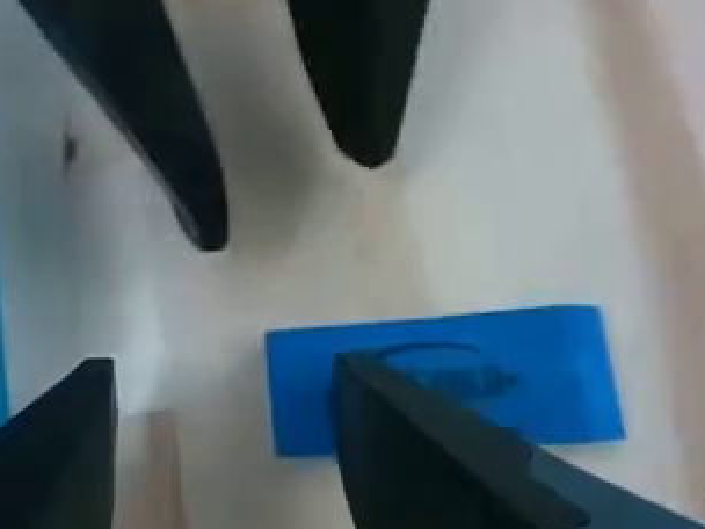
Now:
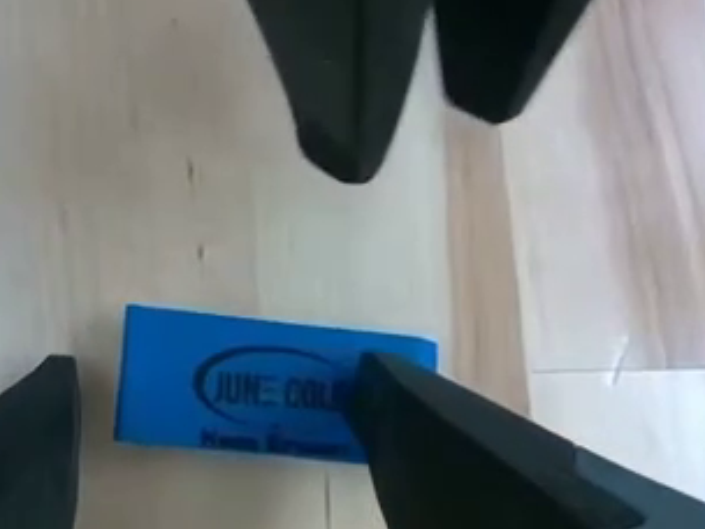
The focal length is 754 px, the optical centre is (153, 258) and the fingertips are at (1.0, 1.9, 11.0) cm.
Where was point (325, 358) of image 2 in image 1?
[472, 346]
